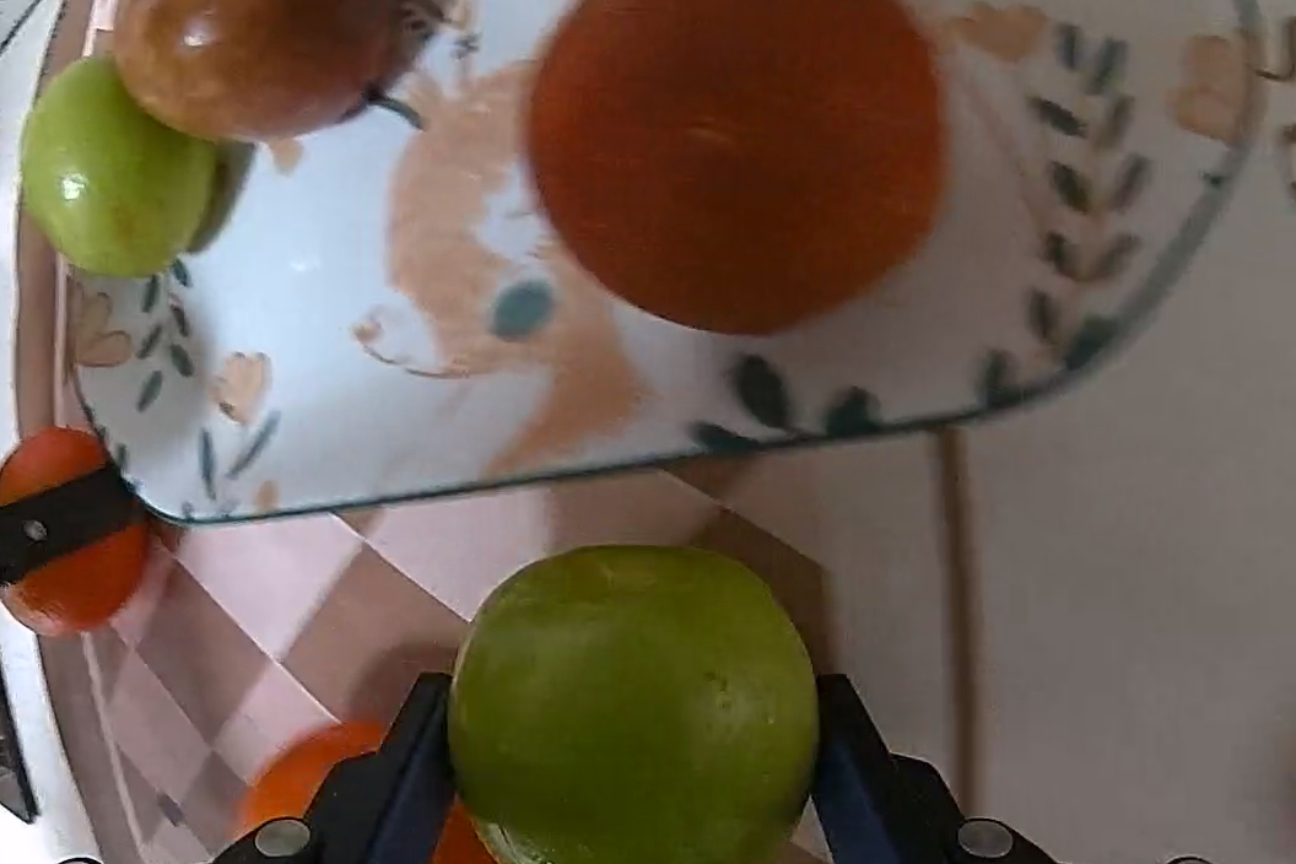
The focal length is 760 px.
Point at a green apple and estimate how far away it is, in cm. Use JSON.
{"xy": [633, 734], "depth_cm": 8.8}
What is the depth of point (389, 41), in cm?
13.7
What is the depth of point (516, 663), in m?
0.095
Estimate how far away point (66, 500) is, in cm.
16.0
